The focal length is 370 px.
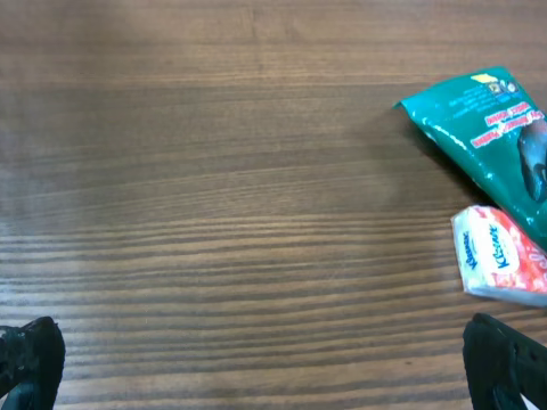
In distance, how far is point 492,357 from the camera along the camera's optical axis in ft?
0.259

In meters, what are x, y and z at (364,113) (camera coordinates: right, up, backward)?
(0.074, 0.075, -0.303)

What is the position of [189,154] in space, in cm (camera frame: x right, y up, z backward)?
(-5.9, 3.6, -26.2)

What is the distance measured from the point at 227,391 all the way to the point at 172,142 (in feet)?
0.546

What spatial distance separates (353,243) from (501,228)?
0.093 meters

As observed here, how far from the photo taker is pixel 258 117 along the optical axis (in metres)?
0.286

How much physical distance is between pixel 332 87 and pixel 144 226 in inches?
7.51

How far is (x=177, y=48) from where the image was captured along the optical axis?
0.312m

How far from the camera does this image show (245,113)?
287mm

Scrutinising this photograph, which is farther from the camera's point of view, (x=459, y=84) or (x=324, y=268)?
(x=459, y=84)

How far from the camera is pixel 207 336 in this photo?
0.205 m

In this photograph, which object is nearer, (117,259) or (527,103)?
(117,259)

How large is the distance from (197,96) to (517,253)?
0.812ft

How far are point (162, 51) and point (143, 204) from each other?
0.146 m

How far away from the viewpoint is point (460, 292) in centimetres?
23.7

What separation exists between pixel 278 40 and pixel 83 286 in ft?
0.843

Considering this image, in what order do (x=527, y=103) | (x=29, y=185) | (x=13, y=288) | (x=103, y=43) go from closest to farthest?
(x=13, y=288) → (x=29, y=185) → (x=527, y=103) → (x=103, y=43)

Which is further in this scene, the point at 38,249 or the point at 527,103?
the point at 527,103

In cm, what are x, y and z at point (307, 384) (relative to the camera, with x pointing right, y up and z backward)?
(1.8, -9.7, -20.0)

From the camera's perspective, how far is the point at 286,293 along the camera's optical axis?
0.222 meters

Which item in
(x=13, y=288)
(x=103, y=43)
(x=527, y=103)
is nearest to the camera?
(x=13, y=288)

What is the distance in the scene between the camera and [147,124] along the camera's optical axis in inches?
10.63

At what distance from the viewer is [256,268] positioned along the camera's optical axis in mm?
228
